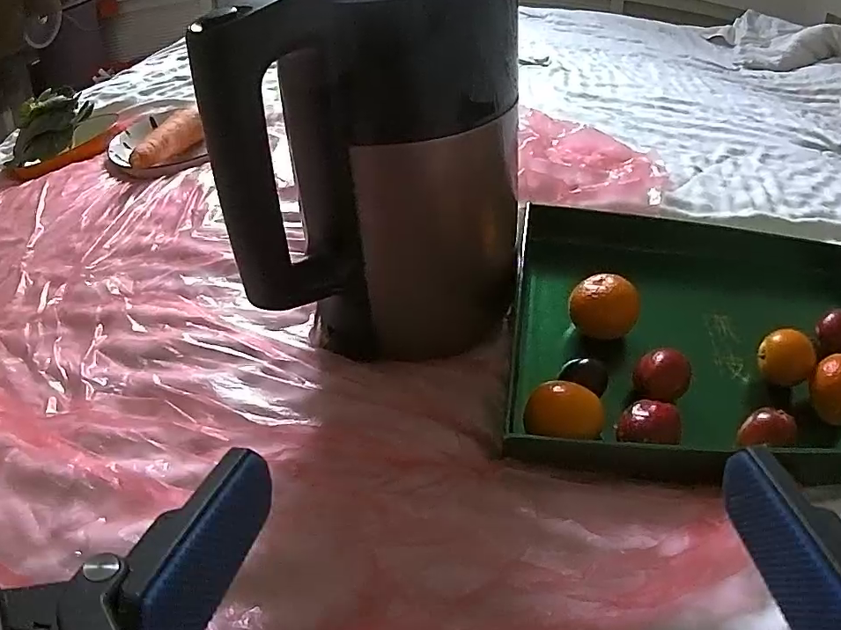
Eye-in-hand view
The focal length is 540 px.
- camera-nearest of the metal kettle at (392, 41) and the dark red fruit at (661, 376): The metal kettle
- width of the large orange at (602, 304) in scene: 44 mm
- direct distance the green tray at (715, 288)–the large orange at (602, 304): 126 mm
